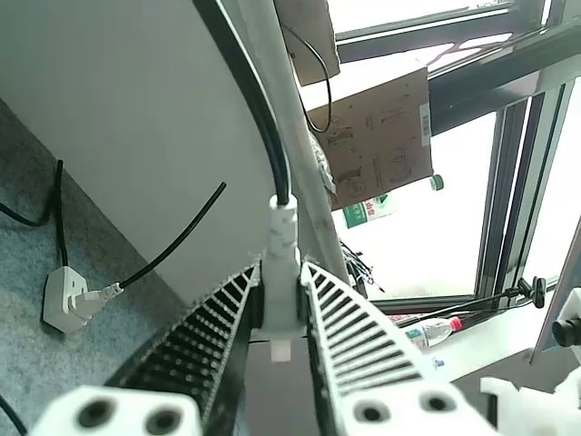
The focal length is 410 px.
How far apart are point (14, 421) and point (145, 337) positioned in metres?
0.250

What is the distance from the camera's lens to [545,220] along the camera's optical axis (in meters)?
1.171

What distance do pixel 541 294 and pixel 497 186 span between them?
0.367 meters

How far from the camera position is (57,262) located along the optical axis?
393 millimetres

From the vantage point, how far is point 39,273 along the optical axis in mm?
359

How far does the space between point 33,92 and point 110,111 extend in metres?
0.068

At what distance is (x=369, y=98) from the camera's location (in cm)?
44.1

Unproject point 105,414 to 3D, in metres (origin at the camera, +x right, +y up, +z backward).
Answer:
(-0.032, -0.034, -0.072)

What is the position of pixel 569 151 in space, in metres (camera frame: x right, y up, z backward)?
(0.697, 0.165, -1.025)

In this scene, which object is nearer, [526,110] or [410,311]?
[526,110]

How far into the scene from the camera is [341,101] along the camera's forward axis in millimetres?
444

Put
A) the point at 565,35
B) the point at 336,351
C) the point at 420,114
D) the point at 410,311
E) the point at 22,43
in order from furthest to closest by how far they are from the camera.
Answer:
the point at 410,311
the point at 565,35
the point at 420,114
the point at 22,43
the point at 336,351

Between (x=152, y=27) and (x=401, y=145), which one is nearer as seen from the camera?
(x=152, y=27)

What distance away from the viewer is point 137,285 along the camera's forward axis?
0.553m

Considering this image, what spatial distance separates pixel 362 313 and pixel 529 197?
1164 mm

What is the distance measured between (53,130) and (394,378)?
1.447 ft

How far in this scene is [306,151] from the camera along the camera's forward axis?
46.1 cm

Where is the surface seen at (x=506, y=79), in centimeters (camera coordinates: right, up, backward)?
(32.2, 20.6, -61.6)

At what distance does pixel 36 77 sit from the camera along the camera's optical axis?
1.240 feet

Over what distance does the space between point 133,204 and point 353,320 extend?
1.494 feet

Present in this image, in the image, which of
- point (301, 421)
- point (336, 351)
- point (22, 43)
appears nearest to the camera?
point (336, 351)

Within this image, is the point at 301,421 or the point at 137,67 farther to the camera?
the point at 301,421

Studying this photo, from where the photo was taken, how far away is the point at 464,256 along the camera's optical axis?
4.108ft
